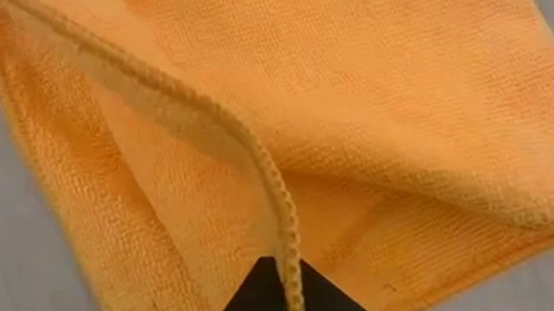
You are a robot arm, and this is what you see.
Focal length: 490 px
nearer the camera? the point at [100, 107] or the point at [292, 298]
the point at [292, 298]
Is the point at [88, 129] at less than 30 centimetres from the camera?
yes
Is the distance from the camera to the point at [337, 305] greater than the distance to the point at [121, 135]?
no
How far does the point at [178, 30] lie from the point of view of this shot? (in cm)
about 16.0 centimetres
What is the Euclidean distance between the point at [88, 129] and the point at [337, 305]? (in cm)
about 10.6 centimetres
how far is the point at [178, 30] from the point at [292, 298] in real life
(in cm)
about 10.6 centimetres
What's the camera's distance to the point at [41, 65]? (in cm)
about 15.6 centimetres
